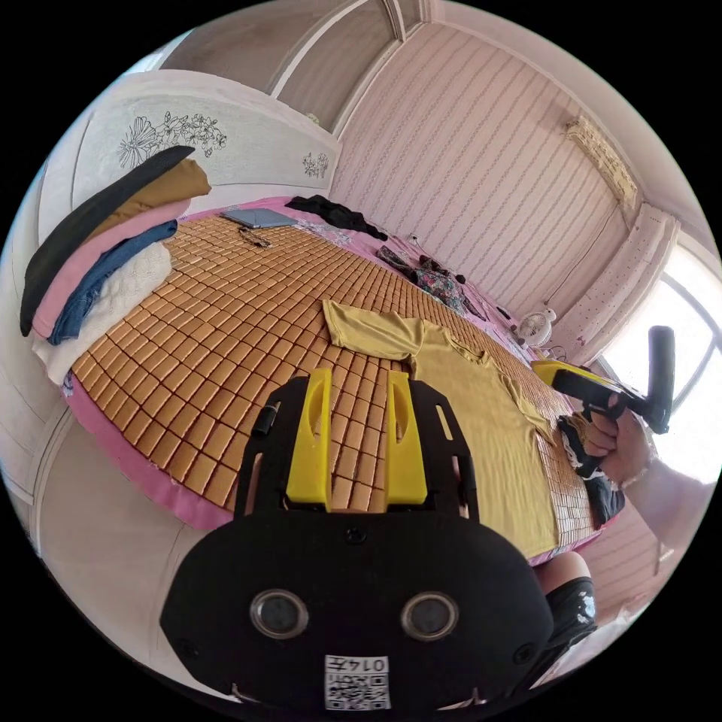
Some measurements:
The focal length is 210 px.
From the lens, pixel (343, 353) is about 35 centimetres away.
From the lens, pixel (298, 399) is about 9 centimetres away.
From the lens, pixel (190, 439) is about 17 centimetres away.
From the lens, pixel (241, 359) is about 26 centimetres away.
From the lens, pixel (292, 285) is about 43 centimetres away.
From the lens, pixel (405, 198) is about 137 centimetres away.
